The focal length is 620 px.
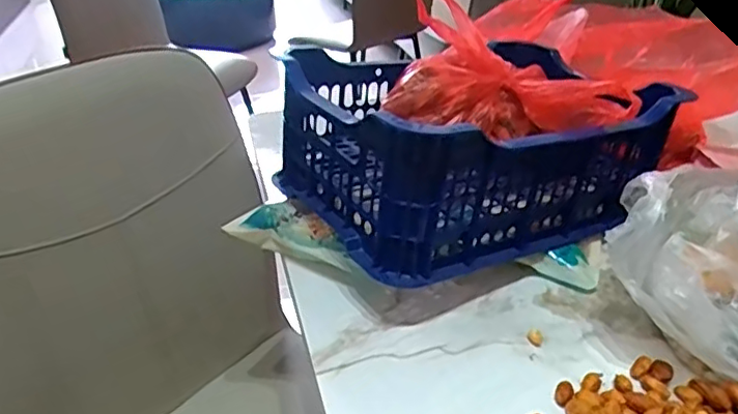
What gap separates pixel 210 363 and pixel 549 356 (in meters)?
0.516

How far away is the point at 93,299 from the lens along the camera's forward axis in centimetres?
71.1

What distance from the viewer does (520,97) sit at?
2.159ft

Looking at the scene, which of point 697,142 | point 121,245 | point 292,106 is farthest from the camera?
point 697,142

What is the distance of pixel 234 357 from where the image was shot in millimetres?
886

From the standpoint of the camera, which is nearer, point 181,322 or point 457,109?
point 457,109

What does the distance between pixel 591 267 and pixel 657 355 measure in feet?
0.362

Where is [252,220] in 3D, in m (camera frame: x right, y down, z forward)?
(-0.121, 0.015, 0.647)

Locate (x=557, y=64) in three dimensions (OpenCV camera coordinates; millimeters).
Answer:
(235, -178, 778)

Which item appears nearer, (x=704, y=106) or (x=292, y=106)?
(x=292, y=106)

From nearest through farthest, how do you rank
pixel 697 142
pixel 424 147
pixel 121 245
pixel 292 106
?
1. pixel 424 147
2. pixel 292 106
3. pixel 121 245
4. pixel 697 142

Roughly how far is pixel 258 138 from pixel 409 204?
1.559ft

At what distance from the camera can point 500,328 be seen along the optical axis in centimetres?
54.1

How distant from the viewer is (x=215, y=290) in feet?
2.810

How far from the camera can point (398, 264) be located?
1.685 feet

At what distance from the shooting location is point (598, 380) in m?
0.477

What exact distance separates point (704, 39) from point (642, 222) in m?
0.508

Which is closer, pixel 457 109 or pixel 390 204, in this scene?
pixel 390 204

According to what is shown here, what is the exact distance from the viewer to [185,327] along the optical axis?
83.3 cm

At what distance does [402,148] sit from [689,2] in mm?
2061

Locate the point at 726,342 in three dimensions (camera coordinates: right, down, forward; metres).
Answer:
(0.255, 0.096, 0.444)

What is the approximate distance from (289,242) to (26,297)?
28.4 centimetres

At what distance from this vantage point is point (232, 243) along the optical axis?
2.805 feet
